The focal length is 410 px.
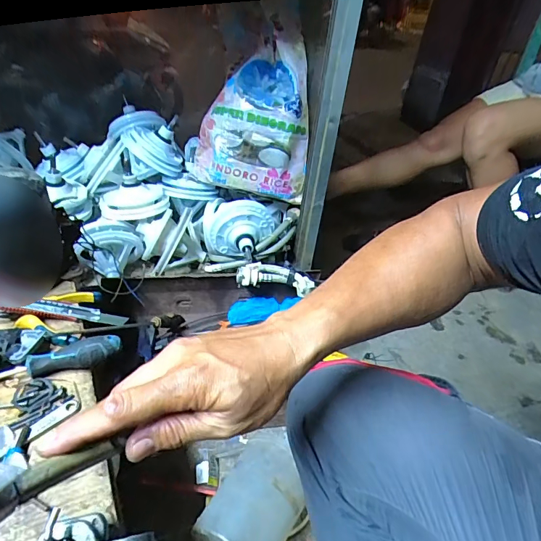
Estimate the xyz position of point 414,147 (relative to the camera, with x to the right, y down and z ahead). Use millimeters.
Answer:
(402, -343, 1131)

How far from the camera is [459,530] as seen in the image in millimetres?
368

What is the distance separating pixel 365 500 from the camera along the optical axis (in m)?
0.384

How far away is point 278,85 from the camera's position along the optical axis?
897 millimetres

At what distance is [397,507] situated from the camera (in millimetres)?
374

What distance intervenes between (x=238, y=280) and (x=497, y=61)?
2.168 metres

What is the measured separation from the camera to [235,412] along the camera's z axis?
262 millimetres

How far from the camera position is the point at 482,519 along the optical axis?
37.2 cm

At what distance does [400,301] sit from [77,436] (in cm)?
26.1

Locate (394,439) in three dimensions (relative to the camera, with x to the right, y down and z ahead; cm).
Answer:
(11.8, 16.0, 38.6)

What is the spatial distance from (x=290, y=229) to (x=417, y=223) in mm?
550

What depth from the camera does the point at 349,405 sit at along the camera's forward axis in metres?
0.396

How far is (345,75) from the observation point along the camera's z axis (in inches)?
29.08

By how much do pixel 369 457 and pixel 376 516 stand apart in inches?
2.32

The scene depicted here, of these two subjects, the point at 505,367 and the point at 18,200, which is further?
the point at 505,367

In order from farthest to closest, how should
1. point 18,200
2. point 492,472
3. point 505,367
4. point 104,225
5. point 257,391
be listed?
point 505,367, point 104,225, point 18,200, point 492,472, point 257,391

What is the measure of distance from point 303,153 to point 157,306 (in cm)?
46.2

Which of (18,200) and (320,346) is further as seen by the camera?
(18,200)

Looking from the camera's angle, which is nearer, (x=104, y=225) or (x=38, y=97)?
(x=104, y=225)

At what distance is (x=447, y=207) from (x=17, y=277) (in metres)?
0.604

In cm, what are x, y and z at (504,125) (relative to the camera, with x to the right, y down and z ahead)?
(57.3, -35.5, 99.4)

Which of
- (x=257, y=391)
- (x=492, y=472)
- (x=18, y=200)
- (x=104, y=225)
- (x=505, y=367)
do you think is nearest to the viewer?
(x=257, y=391)

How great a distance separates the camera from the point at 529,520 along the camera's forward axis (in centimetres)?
37.2
